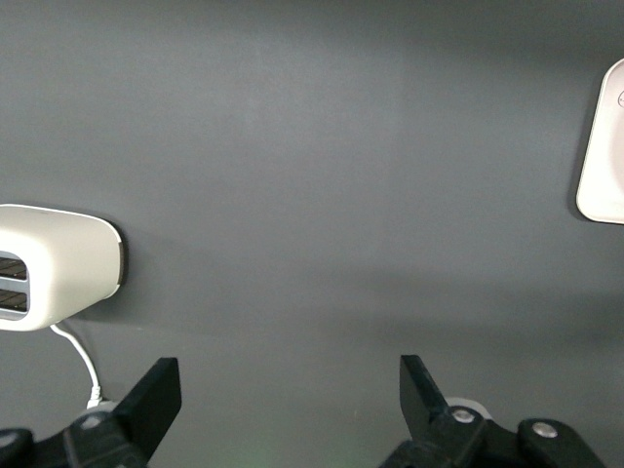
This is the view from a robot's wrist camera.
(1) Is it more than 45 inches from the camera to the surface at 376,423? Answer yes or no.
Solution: No
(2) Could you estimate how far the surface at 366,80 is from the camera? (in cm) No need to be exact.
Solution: Around 54 centimeters
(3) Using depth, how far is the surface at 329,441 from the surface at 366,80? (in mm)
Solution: Around 585 millimeters
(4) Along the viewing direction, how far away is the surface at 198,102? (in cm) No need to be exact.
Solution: Around 56 centimeters
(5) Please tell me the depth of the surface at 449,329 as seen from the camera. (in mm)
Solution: Around 592 millimeters
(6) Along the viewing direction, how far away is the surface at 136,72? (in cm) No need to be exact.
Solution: Around 56 centimeters
